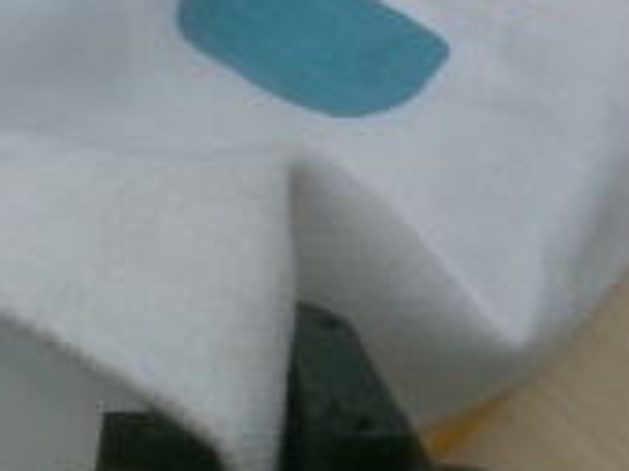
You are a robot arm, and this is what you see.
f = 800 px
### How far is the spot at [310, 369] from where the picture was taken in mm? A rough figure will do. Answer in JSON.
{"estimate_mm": 87}

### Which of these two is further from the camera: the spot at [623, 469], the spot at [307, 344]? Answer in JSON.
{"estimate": "spot at [623, 469]"}

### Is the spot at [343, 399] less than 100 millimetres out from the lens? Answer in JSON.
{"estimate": true}

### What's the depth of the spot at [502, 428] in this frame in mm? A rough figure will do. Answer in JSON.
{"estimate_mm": 229}

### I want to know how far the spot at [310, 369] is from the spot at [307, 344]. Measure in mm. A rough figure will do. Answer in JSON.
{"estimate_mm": 7}

